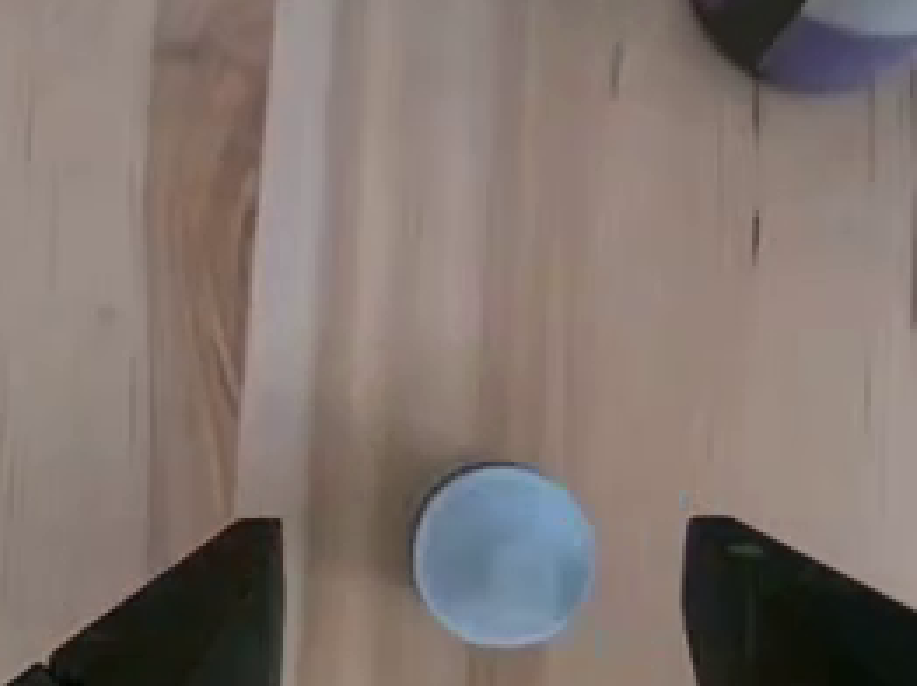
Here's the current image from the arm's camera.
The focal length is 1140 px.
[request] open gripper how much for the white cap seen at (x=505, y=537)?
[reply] 1.8 centimetres.
